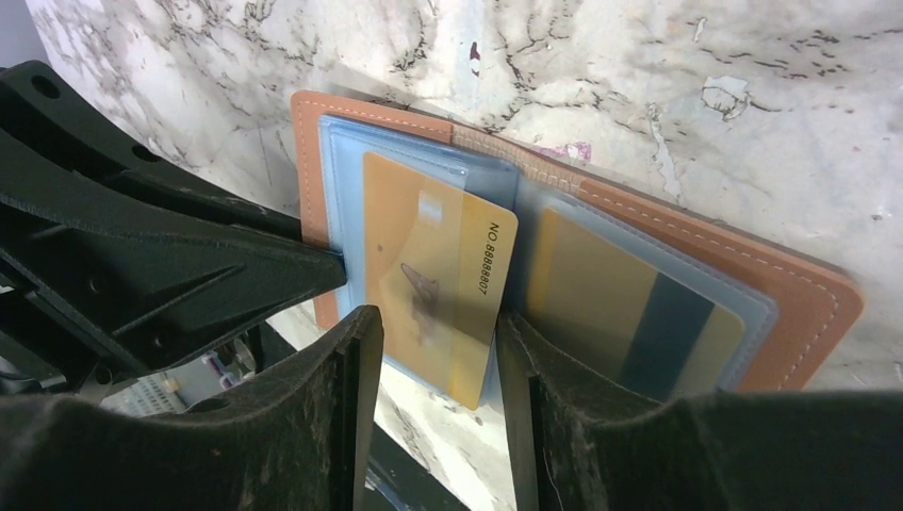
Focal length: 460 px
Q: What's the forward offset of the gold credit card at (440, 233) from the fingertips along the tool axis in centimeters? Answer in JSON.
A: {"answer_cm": 1.2}
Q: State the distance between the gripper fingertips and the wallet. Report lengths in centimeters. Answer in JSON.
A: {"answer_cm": 6.8}
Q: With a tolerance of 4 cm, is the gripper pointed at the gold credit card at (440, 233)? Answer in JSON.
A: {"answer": true}
